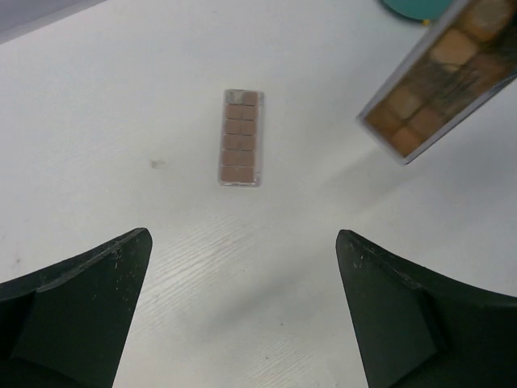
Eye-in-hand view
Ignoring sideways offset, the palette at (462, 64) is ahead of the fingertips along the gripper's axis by 95 mm.
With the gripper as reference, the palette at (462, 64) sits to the right.
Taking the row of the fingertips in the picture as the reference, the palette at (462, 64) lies above it.
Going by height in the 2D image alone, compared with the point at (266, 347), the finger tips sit higher.
